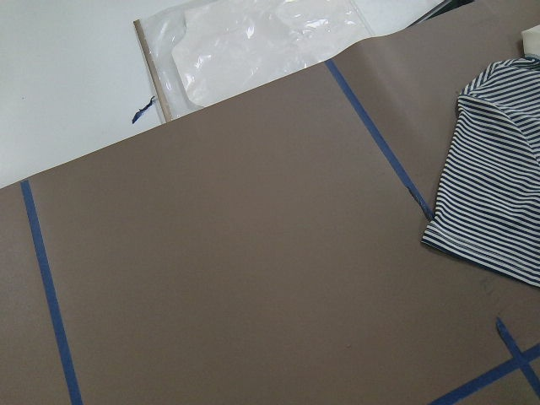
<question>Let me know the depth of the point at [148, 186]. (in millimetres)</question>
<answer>455mm.</answer>
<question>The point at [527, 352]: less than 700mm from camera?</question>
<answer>Yes.</answer>
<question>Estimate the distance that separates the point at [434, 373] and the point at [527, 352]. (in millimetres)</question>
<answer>94mm.</answer>
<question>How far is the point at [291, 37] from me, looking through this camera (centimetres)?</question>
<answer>65.6cm.</answer>
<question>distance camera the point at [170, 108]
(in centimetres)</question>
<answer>61.0cm.</answer>
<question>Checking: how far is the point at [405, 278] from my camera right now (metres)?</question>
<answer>0.407m.</answer>
